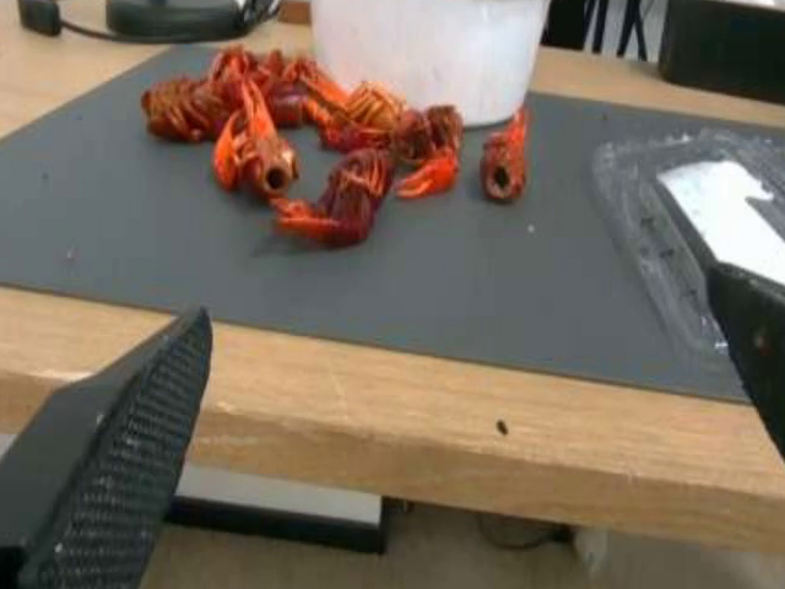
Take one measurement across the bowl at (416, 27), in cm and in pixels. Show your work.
True size ≈ 18.2 cm
Edge pixels: (312, 8), (536, 50)
Apparent size = √((536 − 312)² + (50 − 8)²) = 228 px
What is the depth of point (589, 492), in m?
0.208
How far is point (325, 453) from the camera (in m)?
0.215
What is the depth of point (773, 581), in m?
1.175
